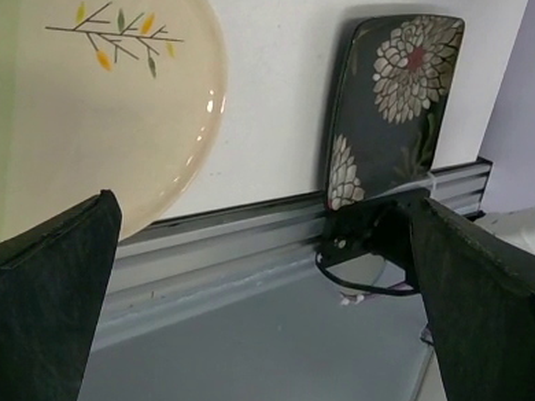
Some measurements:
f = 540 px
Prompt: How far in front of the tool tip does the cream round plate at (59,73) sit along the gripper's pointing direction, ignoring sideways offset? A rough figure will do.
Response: Looks like 0.15 m.

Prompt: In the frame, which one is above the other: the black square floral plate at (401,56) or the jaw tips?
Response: The black square floral plate at (401,56) appears above the jaw tips in the frame.

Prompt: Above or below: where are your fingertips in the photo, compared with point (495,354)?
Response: In the photo, the fingertips are above point (495,354).

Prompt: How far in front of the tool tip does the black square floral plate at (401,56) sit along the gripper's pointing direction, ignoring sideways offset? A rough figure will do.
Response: Looks like 0.34 m.

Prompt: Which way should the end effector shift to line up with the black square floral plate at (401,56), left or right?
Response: My answer: right.

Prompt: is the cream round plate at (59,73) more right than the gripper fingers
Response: Nope

